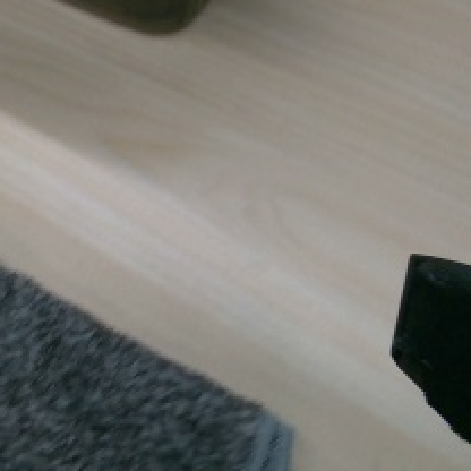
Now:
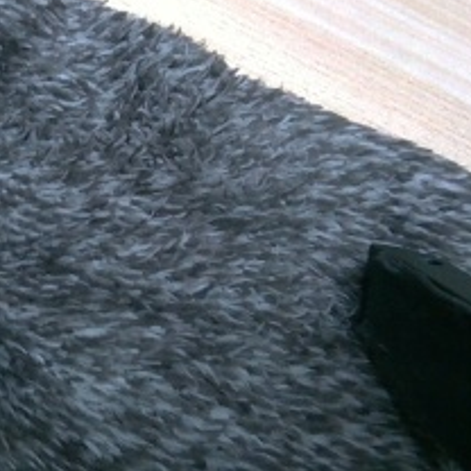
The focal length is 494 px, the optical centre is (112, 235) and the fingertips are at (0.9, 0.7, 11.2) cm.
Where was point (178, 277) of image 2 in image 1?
[66, 462]
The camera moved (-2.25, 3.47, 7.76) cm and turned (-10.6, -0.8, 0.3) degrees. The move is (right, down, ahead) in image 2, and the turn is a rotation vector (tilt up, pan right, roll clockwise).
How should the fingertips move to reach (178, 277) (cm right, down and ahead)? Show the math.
Same point in image 1: (66, 462)
Lens distortion: small
Without the rotation = (66, 462) rotated by (10.6, 0.8, -0.3) degrees = (77, 359)
Parallax in x = 77 − 178 = -101 px
Pixels from centre = 77 − 112 = -35 px
Depth = (focal length × move right − pixels from centre × move ahead) ÷ parallax = (494 × (-2.25) − (-35) × 7.76) ÷ (-101) = (-1111.5 − (-271.6)) ÷ (-101) = -839.9 ÷ (-101) = 8.3 cm
Right of the camera = (x − centre x) × depth ÷ focal length = (178 − 112) × 8.3 ÷ 494 = 1.1 cm
Down from the camera = (y − centre y) × depth ÷ focal length = (277 − 235) × 8.3 ÷ 494 = 0.7 cm
Offset = (right, down, depth) − fingertips = (1.1, 0.7, 8.3) − (0.9, 0.7, 11.2) = (0.2, 0.0, -2.9) cm
Between the fingers? maybe
